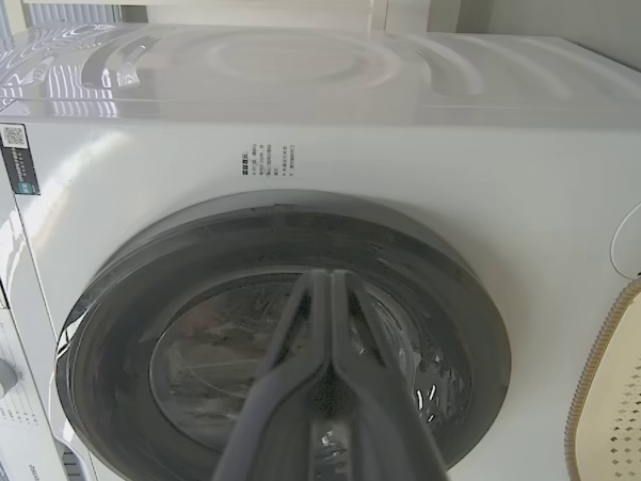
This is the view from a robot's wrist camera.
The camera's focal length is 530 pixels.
Q1. How far into the scene is the spot at pixel (78, 114), counting from the camera? Report lengths in centimeters.
A1. approx. 41.2 centimetres

Q2. Please compare the spot at pixel (49, 267) and the spot at pixel (226, 121) and say which is nearer to the camera.
A2. the spot at pixel (226, 121)

Q3. The spot at pixel (145, 111) is how far from the camera? Report lengths in centimeters.
A3. approx. 42.0 centimetres

Q4. Depth reading at the spot at pixel (494, 313)? Report lengths in centimeters.
A4. approx. 46.5 centimetres

Q5. Could you tell me how far apart the spot at pixel (387, 225) and the spot at pixel (145, 111) really are? Report lengths in centimeters.
A5. approx. 21.8 centimetres

Q6. What's the length of the vector from the spot at pixel (226, 121) to the spot at pixel (144, 417)? Report lengths in centimeters.
A6. approx. 34.0 centimetres

Q7. Can you tell how far the spot at pixel (387, 225) is from the camera? Report lengths in centimeters.
A7. approx. 41.5 centimetres

Q8. What is the depth value of the spot at pixel (144, 417)? Report lengths in centimeters.
A8. approx. 56.3 centimetres

